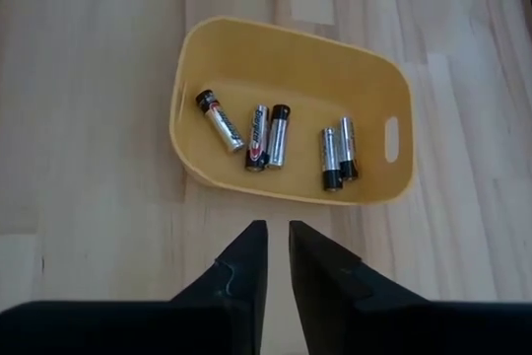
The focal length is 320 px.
Does the battery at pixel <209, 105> lie to the left of the gripper? Yes
Would the yellow tray at pixel <266, 64> be too far for the gripper if its fingertips can move just 22 cm? No
The gripper should steer clear of the battery. Does that mean moving down or up in the image? Down
Hey, if I nudge the gripper 6 cm forward, are the fingertips going to end up short of the battery? Yes
